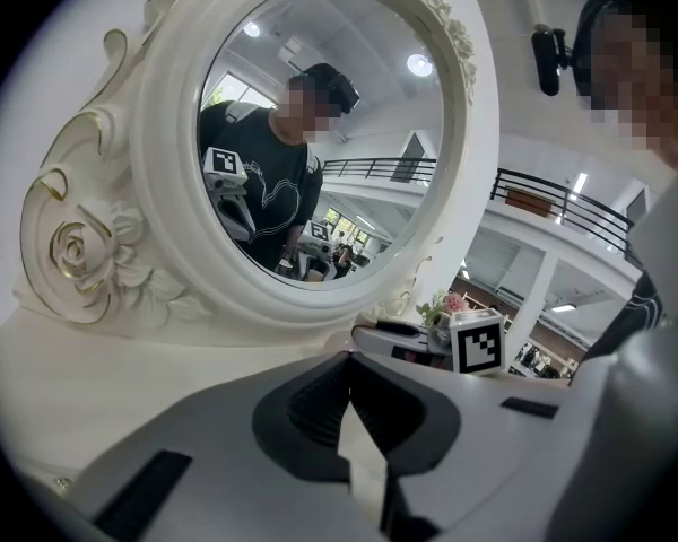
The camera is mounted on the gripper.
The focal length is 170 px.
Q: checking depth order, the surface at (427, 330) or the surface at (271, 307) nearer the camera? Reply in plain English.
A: The surface at (271, 307) is nearer.
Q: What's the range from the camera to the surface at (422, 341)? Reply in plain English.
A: About 7.8 inches from the camera.
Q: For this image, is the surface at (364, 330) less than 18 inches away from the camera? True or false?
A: true
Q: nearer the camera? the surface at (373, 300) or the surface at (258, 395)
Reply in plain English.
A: The surface at (258, 395) is nearer the lens.
